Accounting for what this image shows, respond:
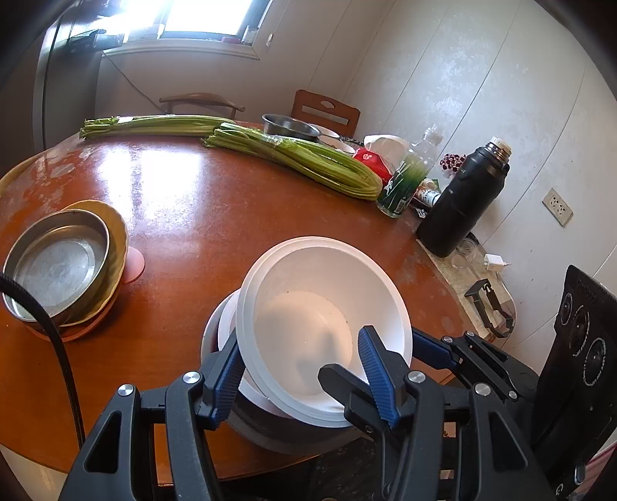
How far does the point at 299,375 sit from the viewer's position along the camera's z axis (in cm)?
14.3

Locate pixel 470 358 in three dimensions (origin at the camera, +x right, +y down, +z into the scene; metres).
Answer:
(0.104, 0.057, 0.115)

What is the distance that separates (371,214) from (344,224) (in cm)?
10.6

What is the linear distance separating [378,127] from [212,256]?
122.8cm

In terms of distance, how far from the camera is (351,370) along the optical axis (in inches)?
6.14

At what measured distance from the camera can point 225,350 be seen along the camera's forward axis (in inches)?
3.71

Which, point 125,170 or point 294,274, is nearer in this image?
point 294,274

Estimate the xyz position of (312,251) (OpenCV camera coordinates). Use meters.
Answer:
(0.004, -0.011, 0.144)

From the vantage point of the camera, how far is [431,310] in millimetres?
334

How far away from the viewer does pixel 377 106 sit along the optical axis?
105.0 centimetres

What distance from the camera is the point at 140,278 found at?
19.7cm

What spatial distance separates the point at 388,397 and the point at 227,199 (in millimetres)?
336

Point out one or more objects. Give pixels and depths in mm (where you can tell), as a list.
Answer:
- steel dish (58,265)
- white bowl (308,292): 170 mm
- black flask (462,200): 380 mm
- yellow plate (117,235): 168 mm
- bottle (405,180): 438 mm
- table (201,215): 289 mm

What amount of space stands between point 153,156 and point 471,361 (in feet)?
1.763

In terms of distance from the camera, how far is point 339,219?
0.406 metres

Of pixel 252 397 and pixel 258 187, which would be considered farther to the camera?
pixel 258 187

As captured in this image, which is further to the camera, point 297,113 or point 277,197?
point 297,113

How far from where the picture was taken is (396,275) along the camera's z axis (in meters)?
0.357
